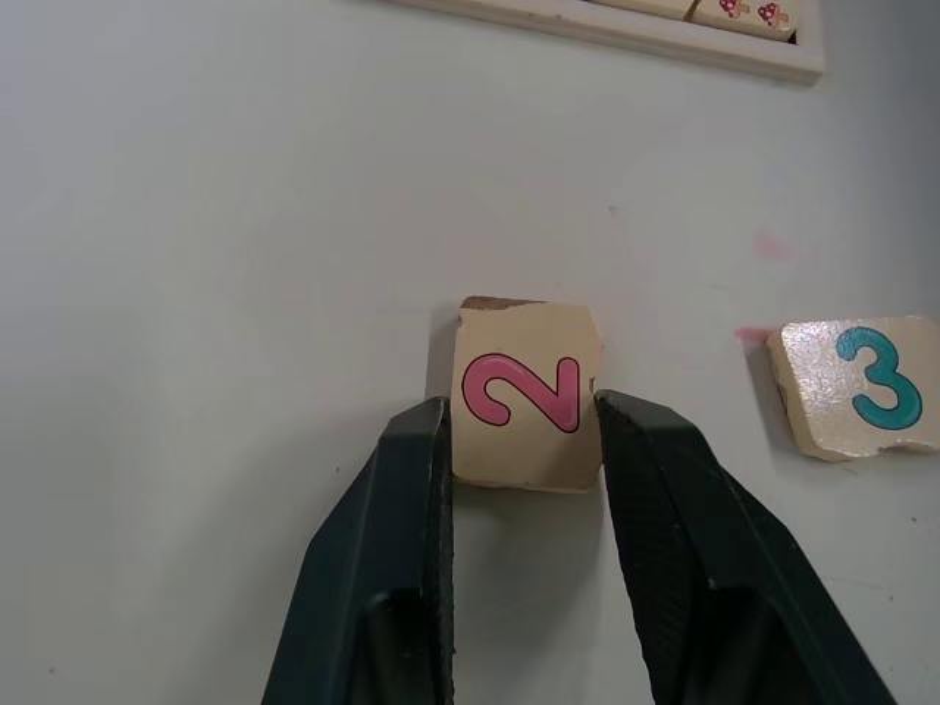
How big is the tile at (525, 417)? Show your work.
True size ≈ 3.3 cm
Opposite edges: (525, 487), (527, 301)
Size in the image = √((527 - 525)² + (487 - 301)²) = 186 px
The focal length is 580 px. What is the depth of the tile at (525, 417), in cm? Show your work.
Distance from the camera = focal length · true size / size in the image = 580 · 3.3 / 186 = 10.3 cm
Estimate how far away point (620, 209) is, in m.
0.12
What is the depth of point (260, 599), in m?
0.09
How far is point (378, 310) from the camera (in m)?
0.11
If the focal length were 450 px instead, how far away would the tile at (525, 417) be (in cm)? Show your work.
Distance from the camera = focal length · true size / size in the image = 450 · 3.3 / 186 = 8.0 cm
